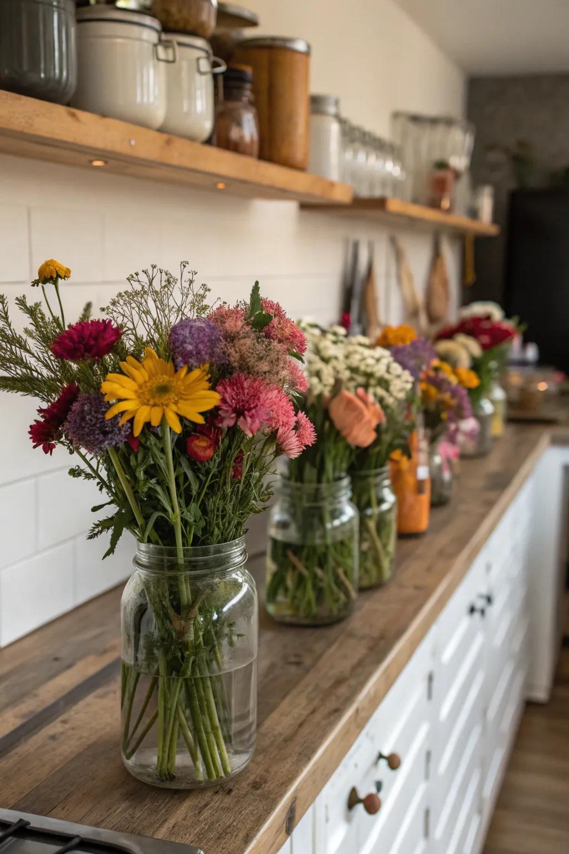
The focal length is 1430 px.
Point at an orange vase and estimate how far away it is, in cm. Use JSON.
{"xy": [412, 486], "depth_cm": 178.9}
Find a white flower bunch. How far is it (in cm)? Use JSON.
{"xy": [353, 366], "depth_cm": 157.3}
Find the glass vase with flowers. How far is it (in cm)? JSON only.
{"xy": [325, 480], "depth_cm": 150.1}
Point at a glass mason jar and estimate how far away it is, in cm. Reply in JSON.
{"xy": [189, 665], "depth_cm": 114.7}
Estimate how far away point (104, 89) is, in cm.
132.0
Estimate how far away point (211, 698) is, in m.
1.157
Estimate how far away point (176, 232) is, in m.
1.661
